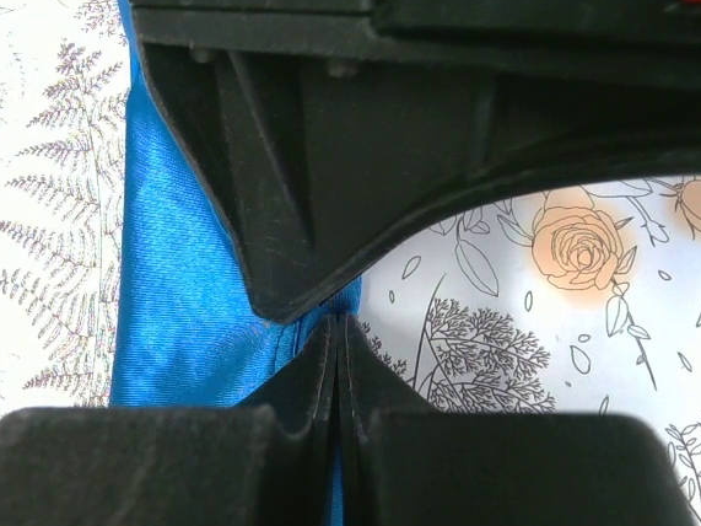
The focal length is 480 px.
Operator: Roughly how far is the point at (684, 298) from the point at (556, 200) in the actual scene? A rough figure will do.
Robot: 45 mm
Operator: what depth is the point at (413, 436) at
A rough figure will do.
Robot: 33 mm
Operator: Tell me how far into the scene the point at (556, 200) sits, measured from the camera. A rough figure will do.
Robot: 152 mm
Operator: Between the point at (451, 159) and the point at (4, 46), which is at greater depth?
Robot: The point at (4, 46)
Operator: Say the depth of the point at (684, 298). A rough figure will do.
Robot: 140 mm
